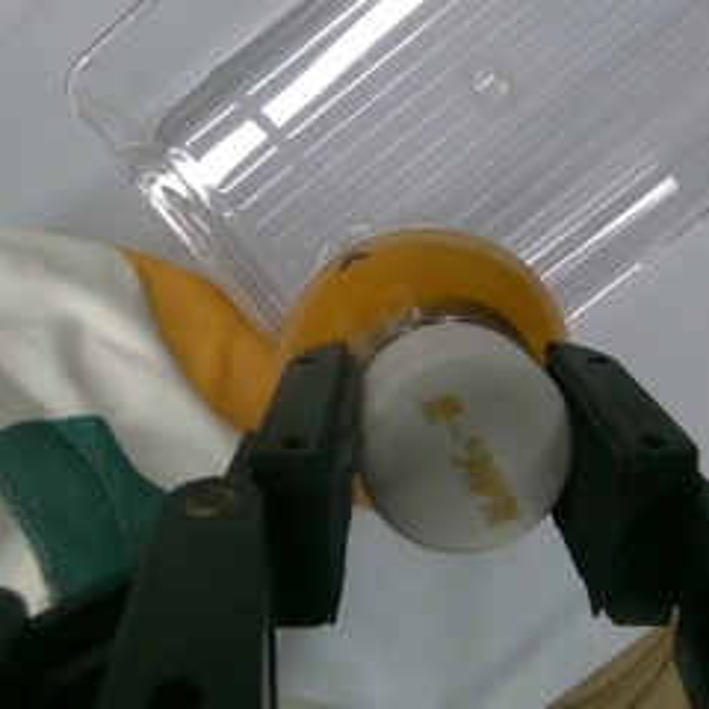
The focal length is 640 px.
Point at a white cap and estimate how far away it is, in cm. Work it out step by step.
Position in the image: (462, 406)
Endpoints: (465, 326), (465, 550)
Size in the image = 550 - 326 = 224 px
Real size ≈ 3.2 cm
Depth = focal length × real size / size in the image = 640 × 3.2 / 224 = 9.1 cm
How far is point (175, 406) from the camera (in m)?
0.195
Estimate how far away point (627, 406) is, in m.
0.085
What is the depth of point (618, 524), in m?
0.076
